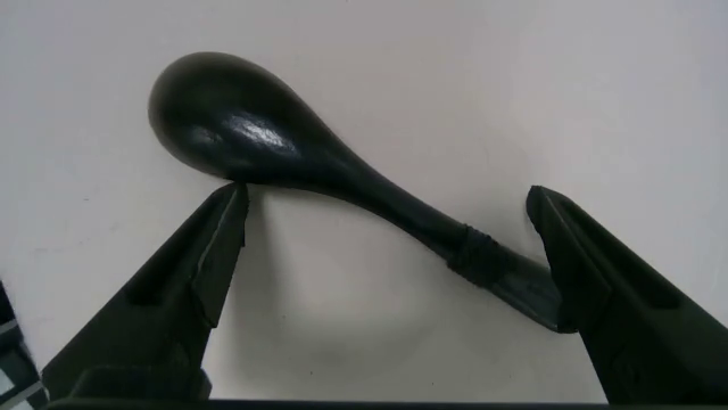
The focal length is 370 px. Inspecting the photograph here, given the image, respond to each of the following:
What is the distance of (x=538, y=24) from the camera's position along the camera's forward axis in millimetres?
168

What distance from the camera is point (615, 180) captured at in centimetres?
16.7

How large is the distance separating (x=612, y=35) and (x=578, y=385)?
0.161m

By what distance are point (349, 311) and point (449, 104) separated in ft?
0.311

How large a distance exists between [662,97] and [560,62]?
56 mm

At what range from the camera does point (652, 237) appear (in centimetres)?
16.8

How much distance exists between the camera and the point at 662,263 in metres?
0.168

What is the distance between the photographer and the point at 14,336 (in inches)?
4.85

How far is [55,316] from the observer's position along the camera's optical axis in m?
0.126

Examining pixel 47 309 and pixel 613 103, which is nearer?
pixel 47 309

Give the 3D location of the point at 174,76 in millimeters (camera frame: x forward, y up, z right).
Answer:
(117, 40, -60)

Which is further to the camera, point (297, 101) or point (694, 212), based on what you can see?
point (694, 212)

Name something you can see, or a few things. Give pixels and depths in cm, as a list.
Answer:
- oval bowl (272, 131): 11.5 cm

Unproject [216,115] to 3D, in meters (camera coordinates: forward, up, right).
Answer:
(0.114, 0.027, -0.045)

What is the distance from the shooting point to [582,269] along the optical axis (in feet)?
0.301

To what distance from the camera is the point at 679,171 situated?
17.4 centimetres

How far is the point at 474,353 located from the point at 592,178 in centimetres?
9.4
